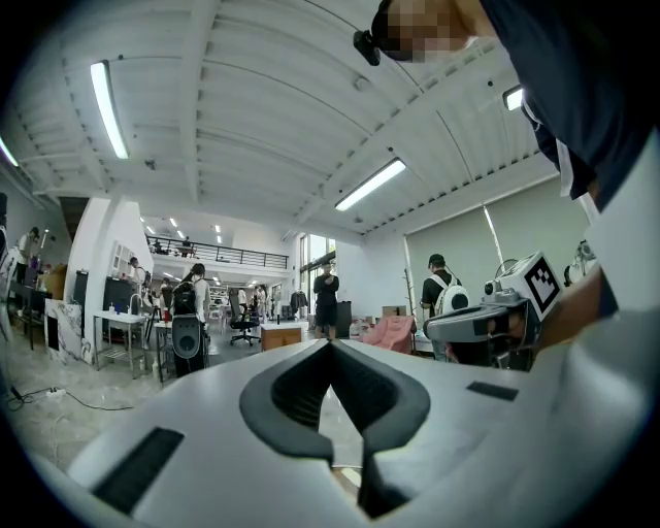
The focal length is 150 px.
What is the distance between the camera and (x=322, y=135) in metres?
1.523

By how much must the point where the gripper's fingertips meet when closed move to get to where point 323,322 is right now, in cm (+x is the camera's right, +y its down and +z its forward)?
(-13.3, 103.9, 266.5)

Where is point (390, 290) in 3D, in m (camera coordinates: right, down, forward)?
(1.436, 0.643, 3.545)

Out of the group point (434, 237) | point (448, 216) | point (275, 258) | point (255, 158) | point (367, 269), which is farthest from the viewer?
point (275, 258)

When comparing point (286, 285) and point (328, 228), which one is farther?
point (286, 285)

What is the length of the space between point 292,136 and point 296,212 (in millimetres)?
1729

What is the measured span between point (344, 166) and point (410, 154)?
94.1 cm

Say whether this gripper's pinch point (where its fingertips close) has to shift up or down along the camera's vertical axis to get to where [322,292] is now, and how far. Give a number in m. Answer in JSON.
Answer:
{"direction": "down", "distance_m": 0.486}

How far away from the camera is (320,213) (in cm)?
327.2

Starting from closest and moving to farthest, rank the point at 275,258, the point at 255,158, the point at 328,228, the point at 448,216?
the point at 255,158 < the point at 448,216 < the point at 328,228 < the point at 275,258

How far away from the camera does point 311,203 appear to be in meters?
2.667

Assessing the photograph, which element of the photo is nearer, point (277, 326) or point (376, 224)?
point (277, 326)

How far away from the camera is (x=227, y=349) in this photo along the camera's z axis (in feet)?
7.718

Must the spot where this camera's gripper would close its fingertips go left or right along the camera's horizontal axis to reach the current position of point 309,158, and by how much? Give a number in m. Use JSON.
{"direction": "left", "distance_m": 0.278}

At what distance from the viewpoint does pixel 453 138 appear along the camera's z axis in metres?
1.366

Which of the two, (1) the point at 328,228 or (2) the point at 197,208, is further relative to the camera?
(1) the point at 328,228

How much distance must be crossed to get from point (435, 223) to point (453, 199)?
0.599 metres

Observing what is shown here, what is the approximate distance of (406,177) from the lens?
2205 millimetres

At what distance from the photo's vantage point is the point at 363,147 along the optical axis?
5.339 feet

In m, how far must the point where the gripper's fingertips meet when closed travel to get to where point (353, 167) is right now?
2.263

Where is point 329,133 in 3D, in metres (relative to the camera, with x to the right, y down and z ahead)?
(-0.006, -1.509, 1.499)

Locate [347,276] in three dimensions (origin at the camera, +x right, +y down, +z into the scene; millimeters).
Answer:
(528, 421, 4807)

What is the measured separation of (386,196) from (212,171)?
2.954 meters

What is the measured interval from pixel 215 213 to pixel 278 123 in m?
1.983

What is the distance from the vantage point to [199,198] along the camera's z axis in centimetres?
212.6

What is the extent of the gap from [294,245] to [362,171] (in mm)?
3922

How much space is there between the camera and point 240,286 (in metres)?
4.916
